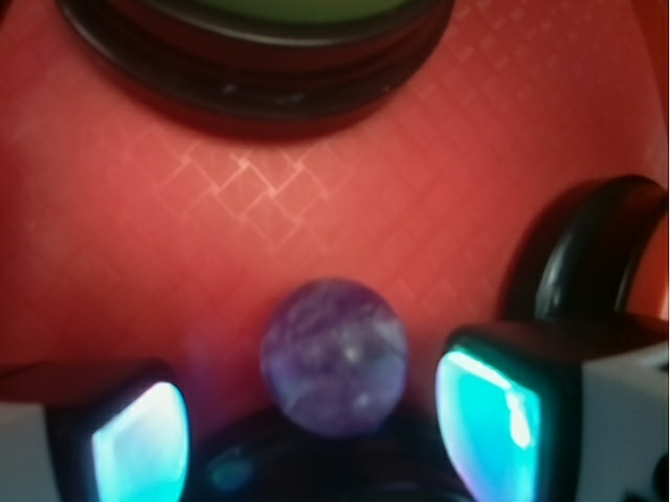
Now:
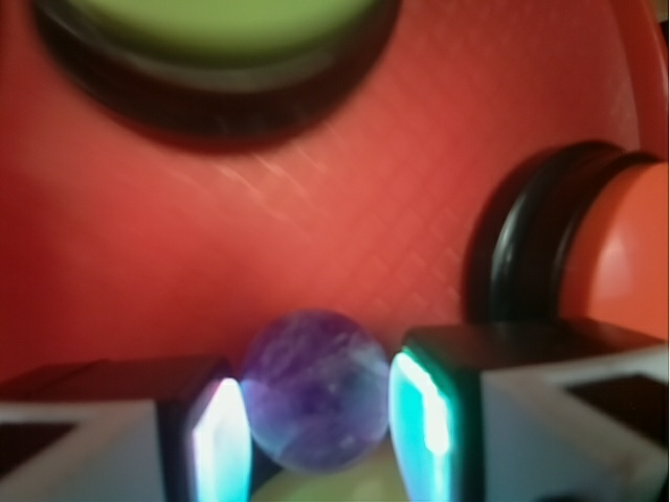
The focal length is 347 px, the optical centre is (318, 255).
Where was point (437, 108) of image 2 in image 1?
[480, 123]
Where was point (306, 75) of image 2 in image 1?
[353, 55]
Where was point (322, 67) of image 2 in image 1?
[373, 48]
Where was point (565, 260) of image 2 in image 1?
[623, 301]
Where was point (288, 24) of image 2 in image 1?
out of view
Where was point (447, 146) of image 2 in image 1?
[489, 166]
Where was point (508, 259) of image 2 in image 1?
[554, 296]
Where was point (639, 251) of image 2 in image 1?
out of view
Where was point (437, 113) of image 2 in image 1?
[480, 128]
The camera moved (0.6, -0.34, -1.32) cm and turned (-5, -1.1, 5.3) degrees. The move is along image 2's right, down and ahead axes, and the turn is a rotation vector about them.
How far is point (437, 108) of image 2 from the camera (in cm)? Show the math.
In image 1: (480, 123)
Lens distortion: small
With the camera's turn undone = (480, 123) rotated by (5, 1.1, -5.3) degrees = (480, 70)
Disparity in x = 480 - 437 = 43 px
Pixels from centre = 480 - 318 = 162 px
Depth = (focal length · move right - pixels from centre · move ahead) / disparity = (347 · 0.6 - 162 · (-1.32)) / 43 = (208.2 - (-213.84)) / 43 = 422.04 / 43 = 9.8 cm
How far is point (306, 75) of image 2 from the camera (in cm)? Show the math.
In image 1: (353, 55)
Lens distortion: small
With the camera's turn undone = (353, 55) rotated by (5, 1.1, -5.3) degrees = (341, 9)
Disparity in y = 9 - 75 = -66 px
Pixels from centre = 9 - 255 = -246 px
Depth = (focal length · move down - pixels from centre · move ahead) / disparity = (347 · (-0.34) - (-246) · (-1.32)) / (-66) = (-117.98 - 324.72) / (-66) = -442.7 / (-66) = 6.7 cm
